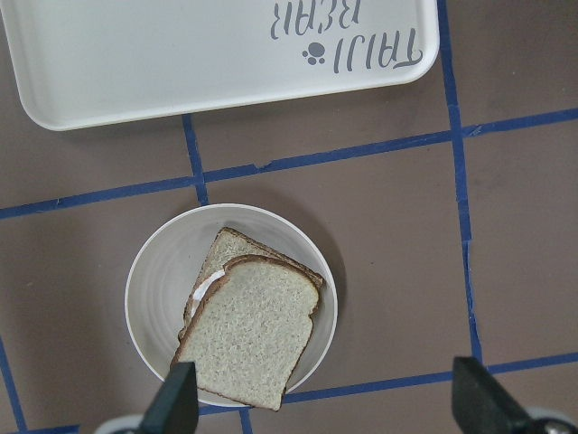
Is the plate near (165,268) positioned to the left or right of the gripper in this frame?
Left
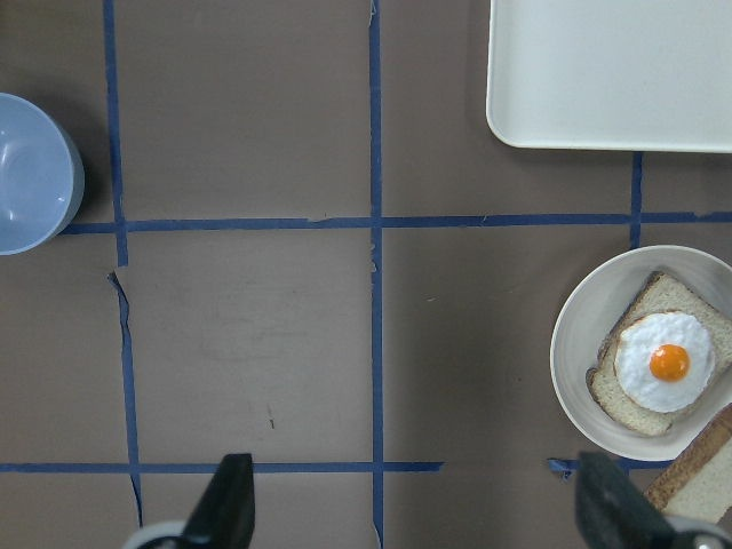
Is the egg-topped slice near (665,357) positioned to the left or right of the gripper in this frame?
Right
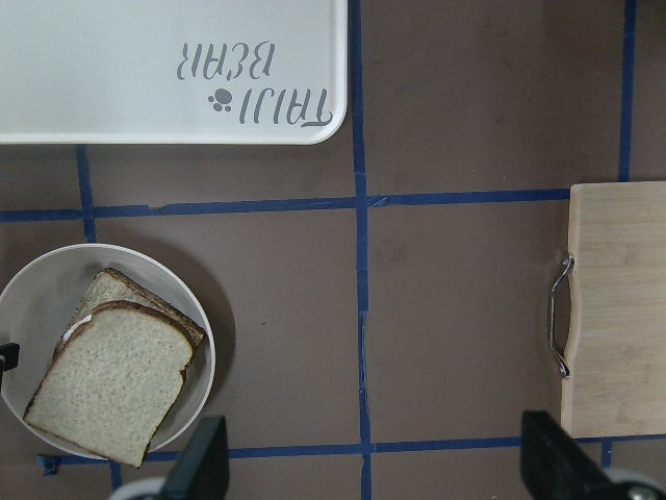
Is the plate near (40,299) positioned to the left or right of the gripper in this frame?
Left
